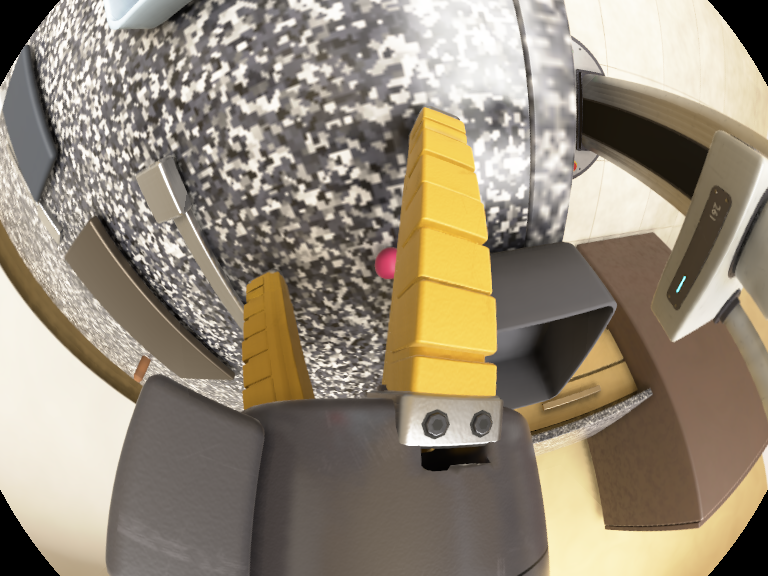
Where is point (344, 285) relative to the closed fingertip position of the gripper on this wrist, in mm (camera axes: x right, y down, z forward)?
(-24, 16, 27)

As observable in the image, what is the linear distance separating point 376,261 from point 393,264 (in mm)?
11

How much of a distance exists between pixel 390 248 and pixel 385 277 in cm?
1.6

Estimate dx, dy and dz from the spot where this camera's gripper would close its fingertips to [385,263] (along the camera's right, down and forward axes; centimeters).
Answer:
(0.2, 0.5, -0.3)

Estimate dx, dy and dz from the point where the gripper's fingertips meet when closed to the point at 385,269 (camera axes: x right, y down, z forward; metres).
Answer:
(0.002, 0.008, -0.002)

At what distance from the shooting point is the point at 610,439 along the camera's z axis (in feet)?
2.862

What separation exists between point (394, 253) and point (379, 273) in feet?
0.045

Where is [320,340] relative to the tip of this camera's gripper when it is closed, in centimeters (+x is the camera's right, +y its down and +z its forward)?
(-5.2, 6.2, 7.1)

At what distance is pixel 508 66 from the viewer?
3.00 inches

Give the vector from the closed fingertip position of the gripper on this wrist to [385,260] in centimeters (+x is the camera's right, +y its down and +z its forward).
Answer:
(0.2, 0.4, -0.3)

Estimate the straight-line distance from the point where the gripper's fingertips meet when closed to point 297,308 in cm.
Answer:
8.2

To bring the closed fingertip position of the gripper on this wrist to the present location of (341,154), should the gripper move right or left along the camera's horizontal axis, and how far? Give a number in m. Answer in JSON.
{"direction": "left", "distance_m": 0.018}

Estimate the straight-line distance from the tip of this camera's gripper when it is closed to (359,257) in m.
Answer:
0.017

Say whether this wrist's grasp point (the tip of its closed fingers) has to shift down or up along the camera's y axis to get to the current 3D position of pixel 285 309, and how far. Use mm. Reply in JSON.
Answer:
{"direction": "down", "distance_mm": 28}

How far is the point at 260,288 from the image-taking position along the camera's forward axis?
13.0 centimetres

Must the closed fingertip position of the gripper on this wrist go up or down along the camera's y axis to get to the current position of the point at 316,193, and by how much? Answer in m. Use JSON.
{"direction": "up", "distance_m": 0.030}

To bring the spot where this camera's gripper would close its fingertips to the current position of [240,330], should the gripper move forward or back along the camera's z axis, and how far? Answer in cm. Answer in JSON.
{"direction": "forward", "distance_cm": 6.3}

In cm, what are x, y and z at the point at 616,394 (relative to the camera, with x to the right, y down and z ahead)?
(102.1, 46.8, 75.6)

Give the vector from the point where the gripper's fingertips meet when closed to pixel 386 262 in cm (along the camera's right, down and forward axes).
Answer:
(0.3, 0.5, -0.3)

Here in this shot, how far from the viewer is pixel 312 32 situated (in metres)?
0.068
